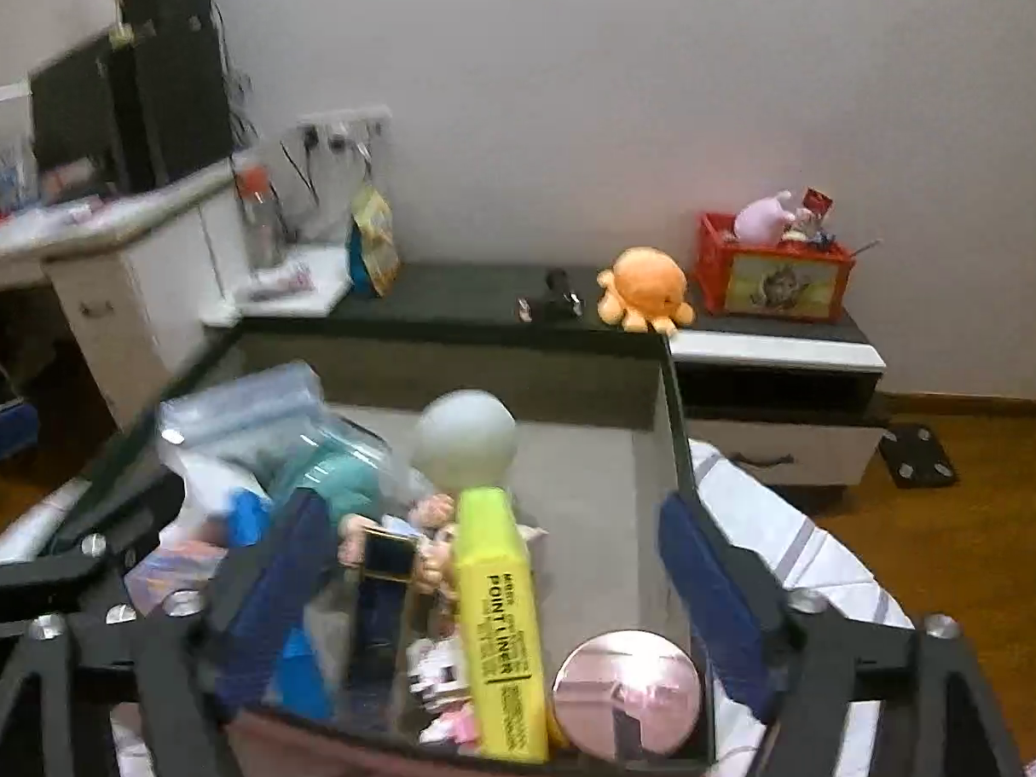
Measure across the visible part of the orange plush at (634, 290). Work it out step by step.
Actual size ≈ 15.7 cm
Edge pixels: (605, 290), (685, 290)
Apparent size = 685 - 605 = 80 px
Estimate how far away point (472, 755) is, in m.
0.113
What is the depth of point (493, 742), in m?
0.129
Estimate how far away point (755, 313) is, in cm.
101.6
